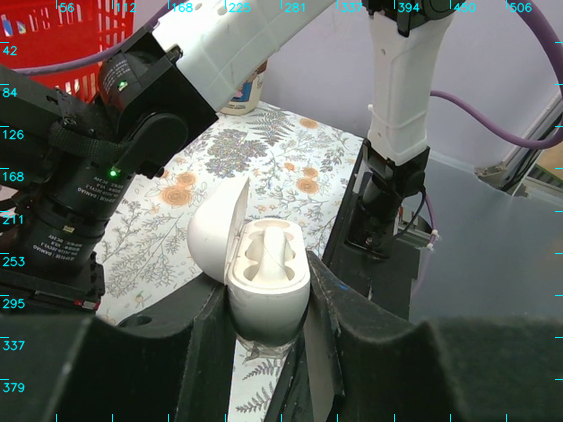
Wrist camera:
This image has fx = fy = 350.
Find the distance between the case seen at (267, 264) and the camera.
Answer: I'd say 101 mm.
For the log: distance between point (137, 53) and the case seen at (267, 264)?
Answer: Somewhere around 211 mm.
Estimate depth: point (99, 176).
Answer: Roughly 246 mm.
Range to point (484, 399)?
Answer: 30 mm or so.
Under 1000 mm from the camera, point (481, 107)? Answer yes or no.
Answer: yes
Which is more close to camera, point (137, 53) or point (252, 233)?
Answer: Point (252, 233) is closer.
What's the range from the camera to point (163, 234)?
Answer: It's 468 mm away.
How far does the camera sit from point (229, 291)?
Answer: I'd say 99 mm.
